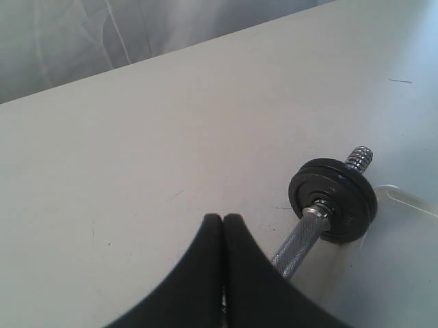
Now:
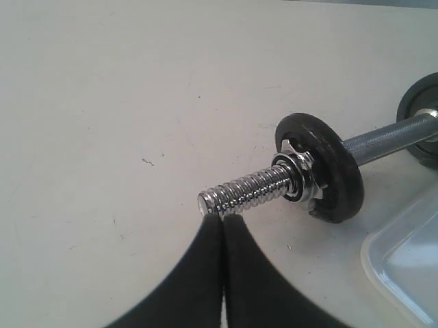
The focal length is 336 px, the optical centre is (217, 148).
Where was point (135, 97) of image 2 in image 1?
[49, 278]
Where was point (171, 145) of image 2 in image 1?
out of view
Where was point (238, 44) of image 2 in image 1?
[129, 144]
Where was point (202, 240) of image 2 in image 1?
on the gripper
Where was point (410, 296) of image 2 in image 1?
out of view
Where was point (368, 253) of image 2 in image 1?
out of view
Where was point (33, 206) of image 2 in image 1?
out of view
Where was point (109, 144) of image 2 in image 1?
out of view
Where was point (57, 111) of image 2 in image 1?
out of view
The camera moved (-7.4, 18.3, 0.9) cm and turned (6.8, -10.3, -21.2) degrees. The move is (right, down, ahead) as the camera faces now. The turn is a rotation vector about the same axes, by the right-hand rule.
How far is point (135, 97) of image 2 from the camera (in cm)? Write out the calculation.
In image 1: (49, 278)
Lens distortion: small
Corrected for the turn = (49, 278) rotated by (-6.8, 10.3, 21.2) degrees = (73, 255)
Disparity in y = 255 - 97 = 158 px
Pixels from centre = 255 - 148 = 107 px
Depth = (focal length * move down - pixels from centre * move ahead) / disparity = (336 * 18.3 - 107 * 0.9) / 158 = (6148.8 - 96.3) / 158 = 6052.5 / 158 = 38.3 cm
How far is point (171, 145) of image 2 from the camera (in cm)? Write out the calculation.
In image 1: out of view, so can't triangulate
Estimated depth ~ 32.7 cm
